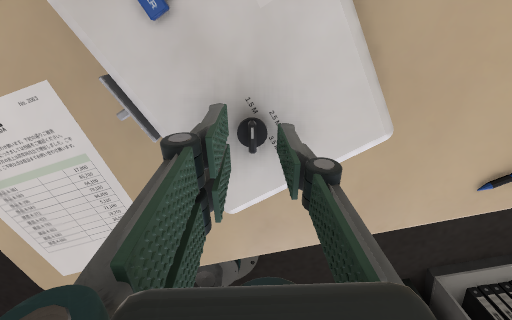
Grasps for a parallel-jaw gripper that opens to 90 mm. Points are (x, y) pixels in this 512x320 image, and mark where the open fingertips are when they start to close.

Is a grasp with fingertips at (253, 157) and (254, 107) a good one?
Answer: Yes

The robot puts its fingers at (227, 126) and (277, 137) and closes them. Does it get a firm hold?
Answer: Yes

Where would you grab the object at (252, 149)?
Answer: [[226, 134], [278, 132]]

